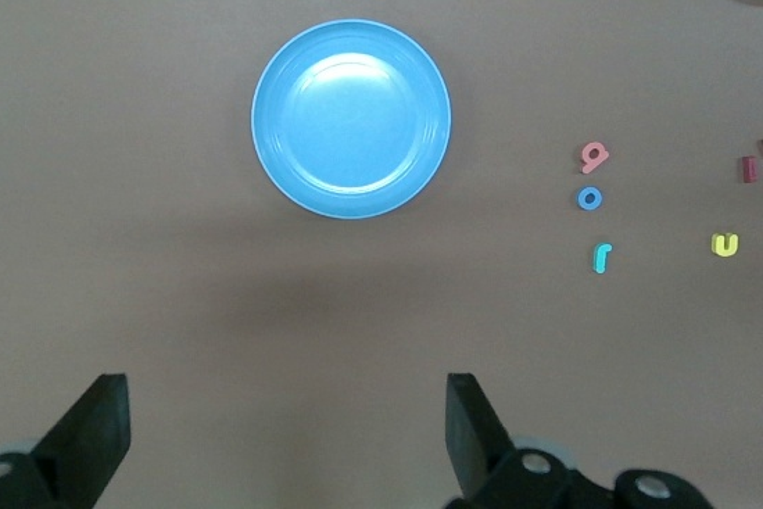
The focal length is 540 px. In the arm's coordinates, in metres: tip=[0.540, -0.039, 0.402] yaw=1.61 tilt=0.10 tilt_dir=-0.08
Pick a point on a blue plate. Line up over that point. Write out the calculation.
Blue plate: pixel (351, 113)
Where the gripper would land: (317, 169)
Gap right in the picture ≈ 0.036 m
Gap up in the picture ≈ 0.057 m
Picture right, in the arm's axes = (cos(yaw), sin(yaw)) = (cos(1.61), sin(1.61)) = (-0.039, 0.999)
Picture up, in the arm's axes = (-sin(yaw), cos(yaw)) = (-0.999, -0.039)
Move = gap right × picture right + gap up × picture up = 0.036 × (-0.039, 0.999) + 0.057 × (-0.999, -0.039) = (-0.058, 0.034) m
Target = tip + move = (0.540, -0.039) + (-0.058, 0.034) = (0.482, -0.005) m
Length of the move = √((-0.058)² + 0.034²) = 0.067 m
Lined up to begin with (within 0.02 m)? 0.067 ≥ 0.02, so no
